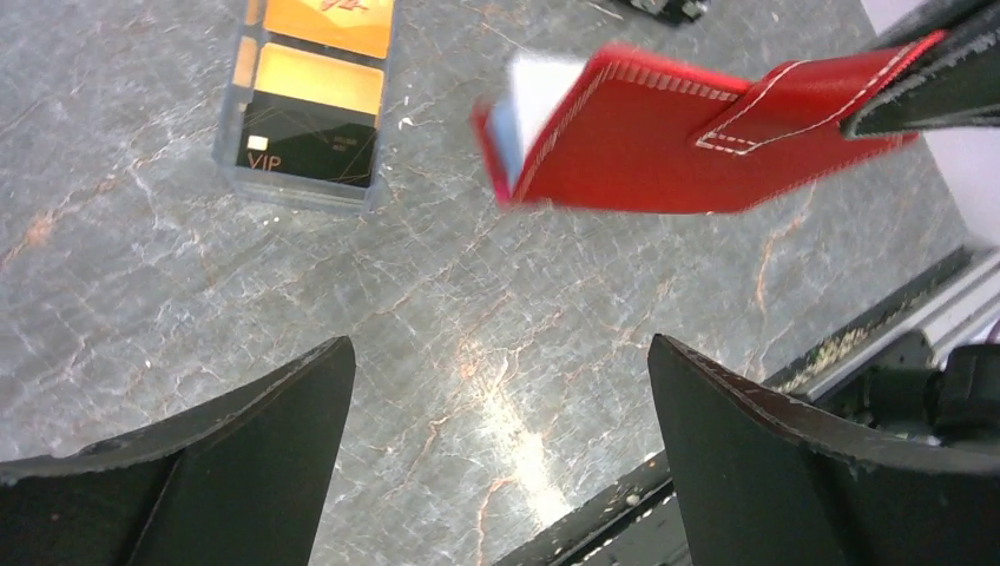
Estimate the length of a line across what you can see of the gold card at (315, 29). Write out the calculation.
True span ~ 8.8 cm
Endpoints: (265, 29), (390, 29)
Span in pixels = 390 - 265 = 125 px
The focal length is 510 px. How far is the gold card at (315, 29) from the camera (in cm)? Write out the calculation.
Distance from the camera = focal length * true span / span in pixels = 510 * 8.8 / 125 = 35.9 cm
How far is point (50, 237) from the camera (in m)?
0.31
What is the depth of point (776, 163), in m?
0.14
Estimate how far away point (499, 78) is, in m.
0.43
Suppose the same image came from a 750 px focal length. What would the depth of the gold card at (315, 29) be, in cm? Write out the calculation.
Distance from the camera = focal length * true span / span in pixels = 750 * 8.8 / 125 = 52.8 cm
